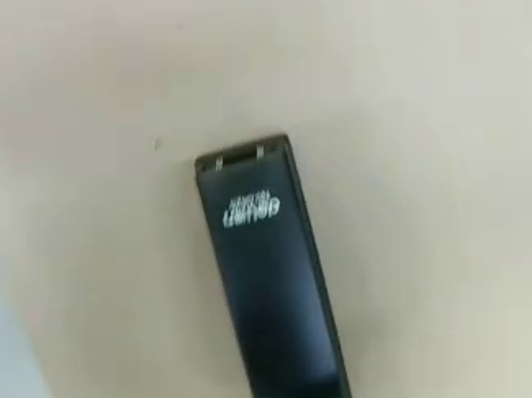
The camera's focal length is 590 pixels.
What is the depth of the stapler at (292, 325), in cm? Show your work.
True size ≈ 2.9 cm
Endpoints: (237, 340), (332, 316)
Apparent size = √((332 − 237)² + (340 − 316)²) = 98 px
Distance = focal length × true size / apparent size = 590 × 2.9 / 98 = 17.5 cm
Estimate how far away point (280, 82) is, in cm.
19.2
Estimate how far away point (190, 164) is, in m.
0.204
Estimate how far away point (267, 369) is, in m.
0.172
